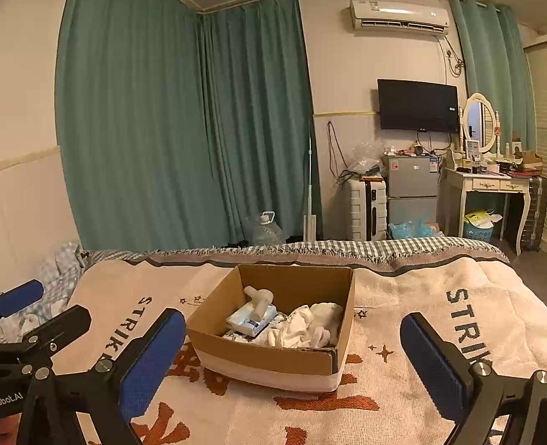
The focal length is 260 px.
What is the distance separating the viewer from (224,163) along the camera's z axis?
2281mm

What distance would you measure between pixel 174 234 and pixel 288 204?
1.088 m

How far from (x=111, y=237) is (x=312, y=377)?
48.10 inches

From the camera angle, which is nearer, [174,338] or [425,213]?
[174,338]

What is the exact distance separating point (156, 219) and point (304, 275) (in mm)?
1297

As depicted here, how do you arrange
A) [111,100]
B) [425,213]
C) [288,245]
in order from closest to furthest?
[288,245] < [111,100] < [425,213]

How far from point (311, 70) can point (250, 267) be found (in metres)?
2.036

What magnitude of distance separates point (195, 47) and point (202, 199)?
4.596ft

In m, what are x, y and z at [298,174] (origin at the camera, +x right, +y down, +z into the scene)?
(0.220, -0.421, 2.248)

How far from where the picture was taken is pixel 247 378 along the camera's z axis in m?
0.316

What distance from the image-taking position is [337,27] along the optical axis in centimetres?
172.0

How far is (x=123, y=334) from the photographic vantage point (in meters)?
0.479

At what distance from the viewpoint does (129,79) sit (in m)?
1.161

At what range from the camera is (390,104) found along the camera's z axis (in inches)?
69.90

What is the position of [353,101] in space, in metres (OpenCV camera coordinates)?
(0.641, -1.011, 1.909)

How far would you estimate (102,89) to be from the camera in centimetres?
98.0

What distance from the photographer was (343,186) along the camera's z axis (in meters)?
1.982

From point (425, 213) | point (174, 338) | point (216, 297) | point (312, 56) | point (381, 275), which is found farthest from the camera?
point (312, 56)

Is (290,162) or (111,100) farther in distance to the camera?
(290,162)

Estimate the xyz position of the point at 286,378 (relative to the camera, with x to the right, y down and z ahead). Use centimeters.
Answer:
(1.3, 20.0, 29.0)

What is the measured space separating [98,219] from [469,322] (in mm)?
1398

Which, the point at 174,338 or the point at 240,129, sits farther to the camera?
the point at 240,129

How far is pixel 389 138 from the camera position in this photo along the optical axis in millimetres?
1910
